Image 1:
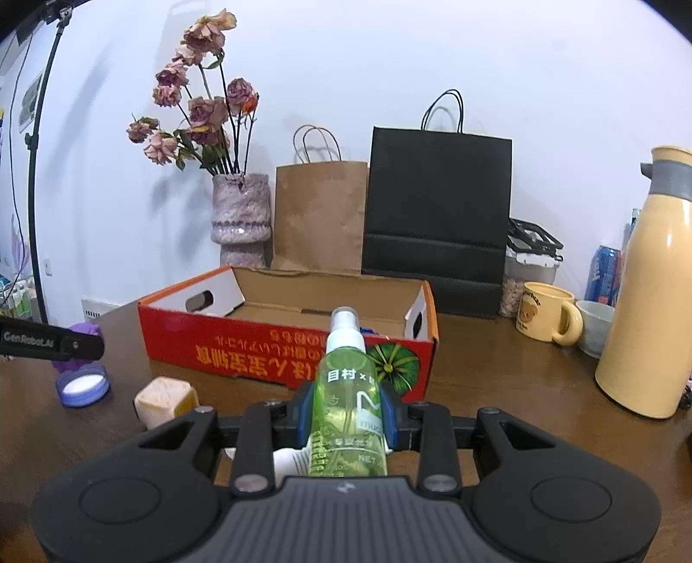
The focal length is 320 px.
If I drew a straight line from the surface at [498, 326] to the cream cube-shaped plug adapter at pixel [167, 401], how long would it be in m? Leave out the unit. 0.494
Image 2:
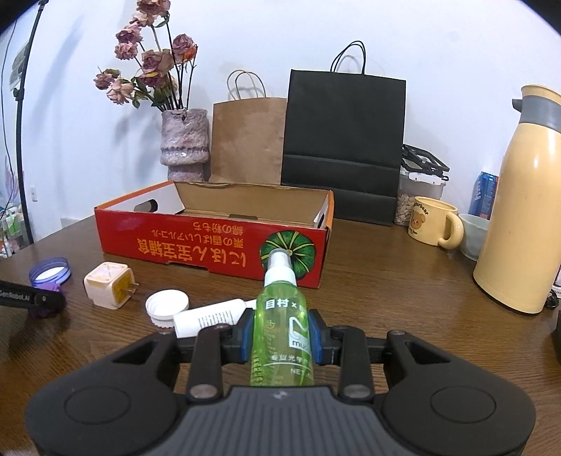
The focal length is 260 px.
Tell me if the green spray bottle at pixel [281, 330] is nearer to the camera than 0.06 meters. no
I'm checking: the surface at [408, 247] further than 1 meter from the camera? no
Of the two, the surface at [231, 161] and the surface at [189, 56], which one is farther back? surface at [231, 161]
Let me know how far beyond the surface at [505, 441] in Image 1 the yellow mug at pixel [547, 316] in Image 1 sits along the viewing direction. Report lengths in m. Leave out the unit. 0.365
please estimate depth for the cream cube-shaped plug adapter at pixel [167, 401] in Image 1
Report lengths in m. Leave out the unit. 0.218
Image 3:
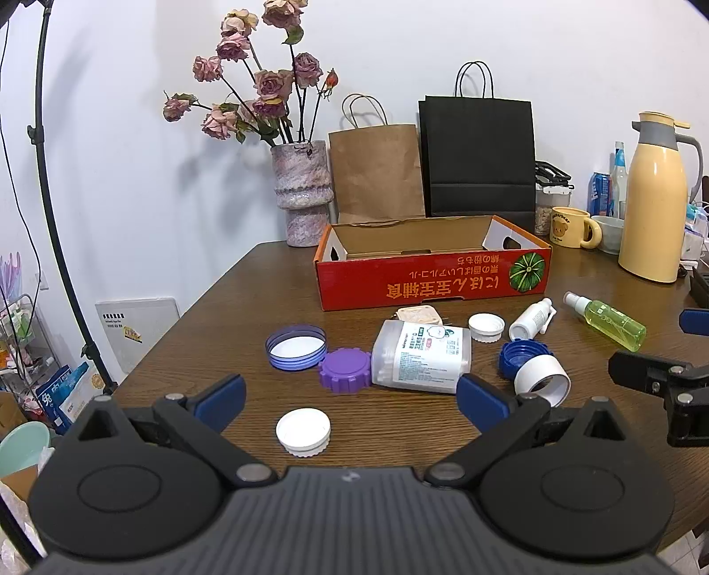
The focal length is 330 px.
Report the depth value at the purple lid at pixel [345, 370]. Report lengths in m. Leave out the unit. 0.293
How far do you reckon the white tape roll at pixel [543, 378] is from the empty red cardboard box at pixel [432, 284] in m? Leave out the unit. 0.222
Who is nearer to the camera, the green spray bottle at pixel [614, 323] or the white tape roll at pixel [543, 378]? white tape roll
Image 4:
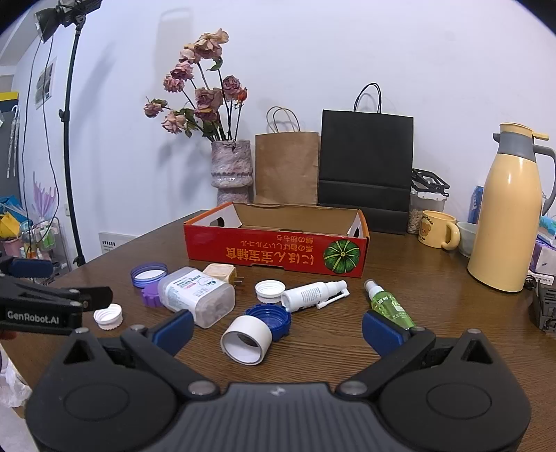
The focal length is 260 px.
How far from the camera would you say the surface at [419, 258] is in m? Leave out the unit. 0.501
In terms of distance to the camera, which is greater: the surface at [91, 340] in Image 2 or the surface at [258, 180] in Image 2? surface at [258, 180] in Image 2
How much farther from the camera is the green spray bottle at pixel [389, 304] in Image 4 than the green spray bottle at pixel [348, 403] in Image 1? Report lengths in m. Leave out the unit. 0.168
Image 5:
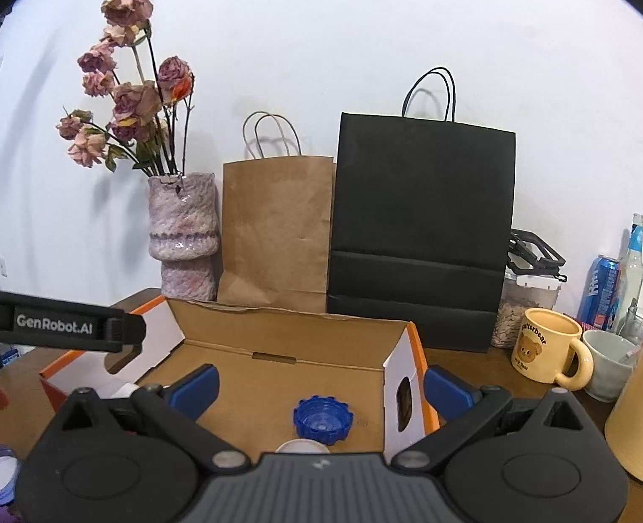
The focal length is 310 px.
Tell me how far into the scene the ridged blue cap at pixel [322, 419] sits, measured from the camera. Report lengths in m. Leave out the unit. 0.252
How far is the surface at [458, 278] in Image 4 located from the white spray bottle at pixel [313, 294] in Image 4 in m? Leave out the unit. 0.312
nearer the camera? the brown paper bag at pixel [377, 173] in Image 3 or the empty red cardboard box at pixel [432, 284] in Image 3 empty red cardboard box
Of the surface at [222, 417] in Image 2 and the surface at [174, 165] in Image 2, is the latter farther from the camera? yes
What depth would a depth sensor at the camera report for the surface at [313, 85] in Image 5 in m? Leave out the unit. 0.500
